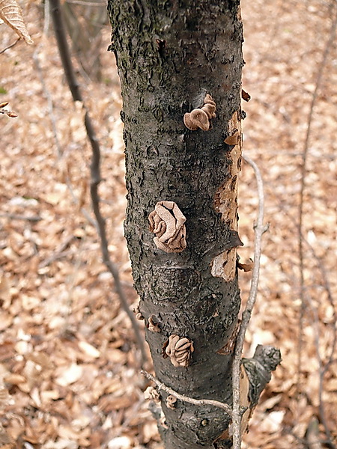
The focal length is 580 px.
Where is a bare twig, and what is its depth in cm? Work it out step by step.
Location: (186, 397)
Edges: (141, 373), (239, 412)
Span in the image = √((239 - 141)² + (412 - 373)²) = 105 px
Real span ≈ 7.0 cm
Depth = focal length · real span / span in the image = 580 · 7.0 / 105 = 38.7 cm
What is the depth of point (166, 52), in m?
0.31
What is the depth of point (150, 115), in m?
0.32
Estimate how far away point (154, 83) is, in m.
0.32
